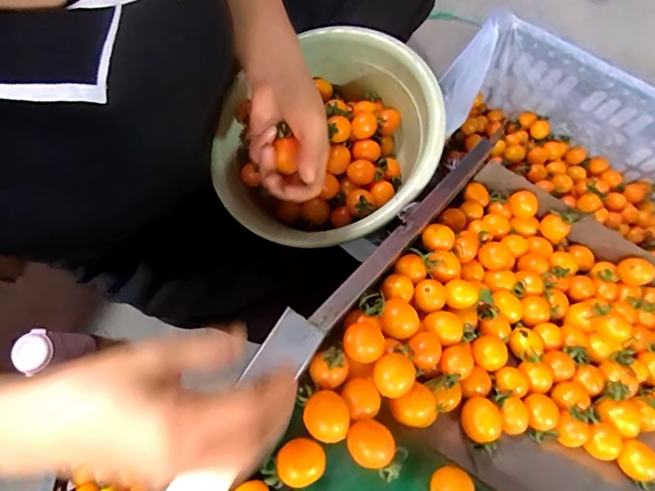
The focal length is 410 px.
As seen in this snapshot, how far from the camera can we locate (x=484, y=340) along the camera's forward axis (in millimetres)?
395

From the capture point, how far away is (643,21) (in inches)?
41.89

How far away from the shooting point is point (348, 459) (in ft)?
1.016

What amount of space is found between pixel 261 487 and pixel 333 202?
304 millimetres

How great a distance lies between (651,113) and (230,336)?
731mm

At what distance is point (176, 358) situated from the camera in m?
0.223

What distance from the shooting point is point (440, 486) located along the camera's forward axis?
28.8 cm

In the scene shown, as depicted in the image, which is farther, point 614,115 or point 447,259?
point 614,115

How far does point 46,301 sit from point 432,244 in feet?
2.659

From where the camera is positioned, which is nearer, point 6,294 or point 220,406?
point 220,406

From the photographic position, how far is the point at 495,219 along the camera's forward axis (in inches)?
19.69

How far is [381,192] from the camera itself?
19.04 inches

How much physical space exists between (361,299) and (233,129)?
28.5 cm

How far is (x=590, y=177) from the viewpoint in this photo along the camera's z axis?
2.532ft

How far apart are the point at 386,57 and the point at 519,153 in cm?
38.6

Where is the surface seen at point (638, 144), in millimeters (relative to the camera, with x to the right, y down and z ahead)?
(510, -167, 721)

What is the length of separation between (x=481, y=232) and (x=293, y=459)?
313mm

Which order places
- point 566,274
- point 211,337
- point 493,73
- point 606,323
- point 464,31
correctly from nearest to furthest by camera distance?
point 211,337
point 606,323
point 566,274
point 493,73
point 464,31

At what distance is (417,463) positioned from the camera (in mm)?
312

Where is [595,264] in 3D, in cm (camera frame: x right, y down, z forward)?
(31.1, 2.2, 50.6)

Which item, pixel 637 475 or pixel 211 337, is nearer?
pixel 211 337

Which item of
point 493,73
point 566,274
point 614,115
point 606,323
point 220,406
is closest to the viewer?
point 220,406

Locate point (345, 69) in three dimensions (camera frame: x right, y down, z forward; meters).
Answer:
(0.021, -0.222, 0.522)
